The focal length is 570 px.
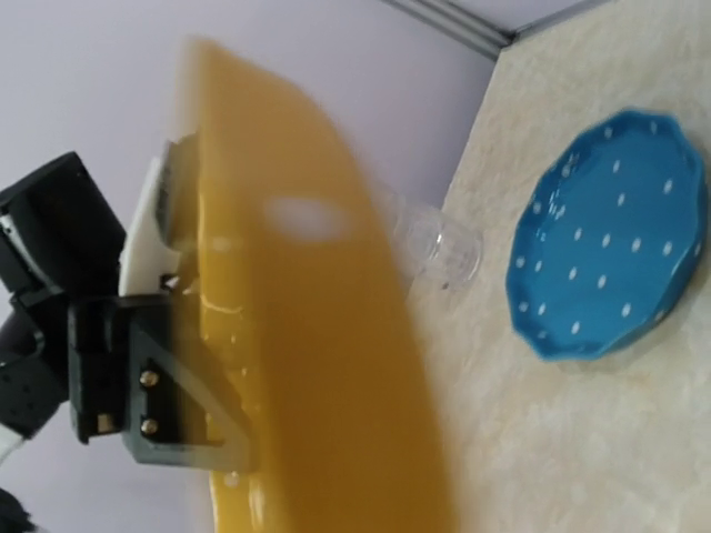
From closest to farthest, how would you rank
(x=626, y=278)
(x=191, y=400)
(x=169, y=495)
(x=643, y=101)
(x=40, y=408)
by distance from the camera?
(x=191, y=400), (x=40, y=408), (x=626, y=278), (x=643, y=101), (x=169, y=495)

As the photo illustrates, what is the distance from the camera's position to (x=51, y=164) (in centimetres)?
28.9

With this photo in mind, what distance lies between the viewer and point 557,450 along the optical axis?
37.7cm

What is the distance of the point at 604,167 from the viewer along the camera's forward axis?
422 mm

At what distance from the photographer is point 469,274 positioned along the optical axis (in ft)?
1.926

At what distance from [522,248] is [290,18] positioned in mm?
439

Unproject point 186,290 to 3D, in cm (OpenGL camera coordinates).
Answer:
(-6.9, -1.0, -23.3)

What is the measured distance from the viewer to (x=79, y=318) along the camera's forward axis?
22.2cm

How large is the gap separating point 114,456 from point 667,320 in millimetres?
635

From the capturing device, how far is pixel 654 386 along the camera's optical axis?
1.046 ft

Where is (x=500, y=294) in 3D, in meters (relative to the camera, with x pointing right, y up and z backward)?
(0.141, -0.026, -0.523)

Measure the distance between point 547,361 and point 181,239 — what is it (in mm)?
309

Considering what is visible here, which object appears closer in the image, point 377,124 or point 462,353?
point 462,353

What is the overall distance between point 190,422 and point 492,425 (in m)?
0.305

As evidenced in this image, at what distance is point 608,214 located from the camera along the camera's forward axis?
0.403 m

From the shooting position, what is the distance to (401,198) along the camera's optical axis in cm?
56.2

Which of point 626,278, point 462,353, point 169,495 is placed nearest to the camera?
point 626,278

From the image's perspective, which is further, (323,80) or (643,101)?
(323,80)

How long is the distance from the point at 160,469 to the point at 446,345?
1.308 feet

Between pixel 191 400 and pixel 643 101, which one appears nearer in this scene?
pixel 191 400

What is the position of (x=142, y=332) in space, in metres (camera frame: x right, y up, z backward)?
(-0.082, -0.026, -0.216)

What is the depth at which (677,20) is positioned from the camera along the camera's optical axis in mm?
405
